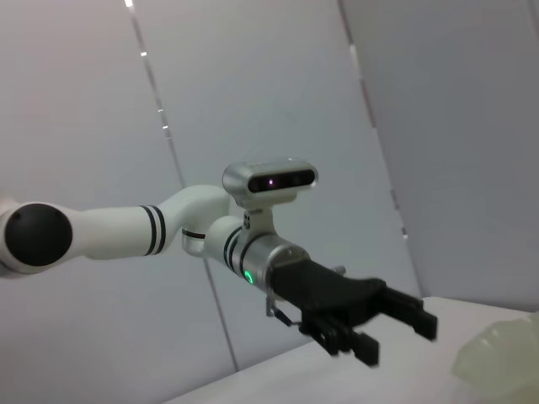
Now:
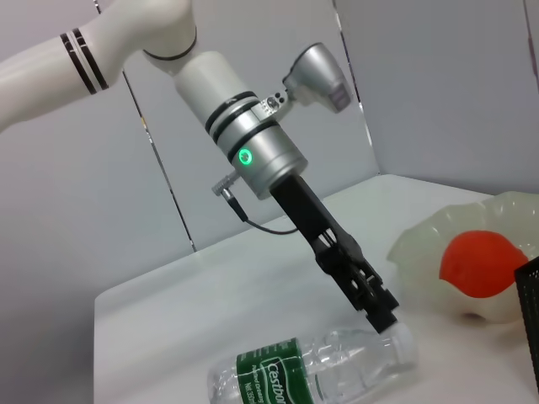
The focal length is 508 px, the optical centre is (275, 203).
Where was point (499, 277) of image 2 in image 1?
out of view
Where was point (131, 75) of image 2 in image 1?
hidden
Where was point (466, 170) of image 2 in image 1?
[518, 291]
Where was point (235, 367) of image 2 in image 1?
out of view
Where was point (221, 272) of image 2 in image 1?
[269, 390]
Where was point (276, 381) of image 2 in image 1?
out of view
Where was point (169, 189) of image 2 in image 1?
[217, 304]
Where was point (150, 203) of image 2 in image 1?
[198, 317]
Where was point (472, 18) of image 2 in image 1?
[514, 145]
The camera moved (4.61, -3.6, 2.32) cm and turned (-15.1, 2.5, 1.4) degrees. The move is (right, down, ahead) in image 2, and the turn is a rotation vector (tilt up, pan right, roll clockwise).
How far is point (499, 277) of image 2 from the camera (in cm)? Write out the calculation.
In image 1: out of view, so can't triangulate
Depth ≈ 46.4 cm
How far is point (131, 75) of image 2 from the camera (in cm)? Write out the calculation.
In image 1: hidden, so can't triangulate
Depth ≈ 85.8 cm
